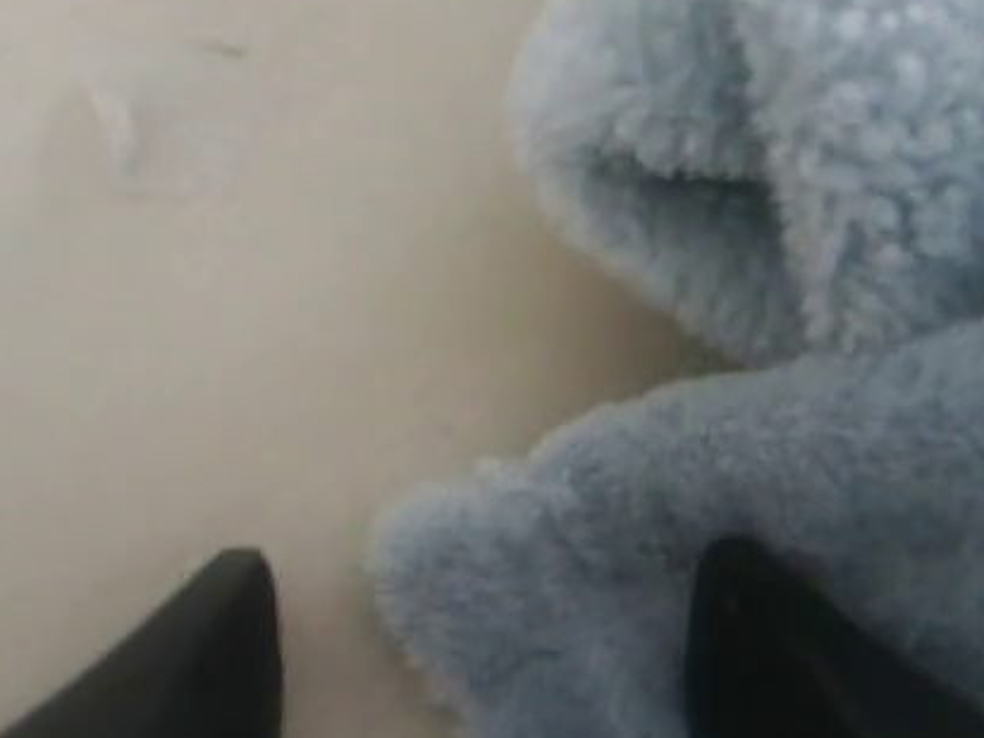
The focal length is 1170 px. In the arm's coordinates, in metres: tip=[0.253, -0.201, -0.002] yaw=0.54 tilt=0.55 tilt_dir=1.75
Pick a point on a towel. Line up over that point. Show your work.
Towel: at (901, 115)
Spot straight below the gripper: (491, 679)
Offset right in the picture ≈ 0.020 m
Offset up in the picture ≈ 0.045 m
Picture right, in the arm's axes = (cos(yaw), sin(yaw)) = (cos(0.54), sin(0.54)) = (0.858, 0.514)
Picture up, in the arm's axes = (-sin(yaw), cos(yaw)) = (-0.514, 0.858)
Move = offset right × picture right + offset up × picture up = 0.020 × (0.858, 0.514) + 0.045 × (-0.514, 0.858) = (-0.006, 0.049) m
Goal = tip + move = (0.253, -0.201) + (-0.006, 0.049) = (0.247, -0.152) m
Distance to move = √((-0.006)² + 0.049²) = 0.049 m
Lined up to begin with (within 0.02 m)? 0.049 ≥ 0.02, so no
